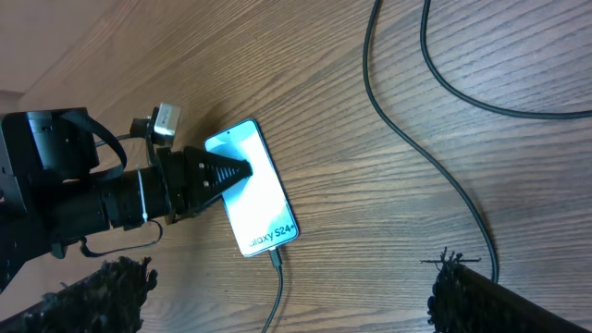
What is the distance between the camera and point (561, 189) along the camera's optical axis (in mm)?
233

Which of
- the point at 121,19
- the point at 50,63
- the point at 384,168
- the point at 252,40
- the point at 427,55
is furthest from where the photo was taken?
the point at 50,63

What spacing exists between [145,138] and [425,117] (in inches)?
11.61

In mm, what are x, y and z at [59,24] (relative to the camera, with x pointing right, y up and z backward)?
(-446, 268, -568)

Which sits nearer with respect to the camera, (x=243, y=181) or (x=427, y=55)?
(x=427, y=55)

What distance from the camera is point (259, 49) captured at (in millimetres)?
377

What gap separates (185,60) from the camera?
0.450 m

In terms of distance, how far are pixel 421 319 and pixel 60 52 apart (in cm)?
82.9

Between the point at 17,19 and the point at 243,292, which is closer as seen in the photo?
the point at 243,292

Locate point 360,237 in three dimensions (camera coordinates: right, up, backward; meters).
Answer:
(0.072, -0.078, -0.323)

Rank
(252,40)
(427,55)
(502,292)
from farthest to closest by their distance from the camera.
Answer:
1. (252,40)
2. (427,55)
3. (502,292)

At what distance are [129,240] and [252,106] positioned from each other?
0.379 metres

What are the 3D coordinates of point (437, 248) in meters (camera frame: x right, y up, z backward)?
(0.136, -0.079, -0.283)

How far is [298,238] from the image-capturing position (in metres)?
0.365

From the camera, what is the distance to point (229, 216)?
39.5 cm

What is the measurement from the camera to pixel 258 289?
0.404 metres

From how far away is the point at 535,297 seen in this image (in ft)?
0.808

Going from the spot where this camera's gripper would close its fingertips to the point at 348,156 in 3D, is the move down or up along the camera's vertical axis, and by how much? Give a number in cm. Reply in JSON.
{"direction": "up", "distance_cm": 4.4}

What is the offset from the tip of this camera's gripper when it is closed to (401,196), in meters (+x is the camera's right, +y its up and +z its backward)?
(0.108, 0.004, -0.203)

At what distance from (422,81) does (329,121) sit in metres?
0.101

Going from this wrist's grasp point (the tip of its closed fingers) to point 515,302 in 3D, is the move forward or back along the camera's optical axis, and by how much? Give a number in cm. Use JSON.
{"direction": "back", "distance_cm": 2.9}

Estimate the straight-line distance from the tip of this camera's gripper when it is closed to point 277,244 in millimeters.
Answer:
281

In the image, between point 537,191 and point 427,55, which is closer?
point 537,191

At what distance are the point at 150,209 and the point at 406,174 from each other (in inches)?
10.24

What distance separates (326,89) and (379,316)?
252 millimetres

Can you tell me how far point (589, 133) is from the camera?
8.77 inches

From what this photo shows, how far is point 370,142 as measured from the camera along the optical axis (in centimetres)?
31.1
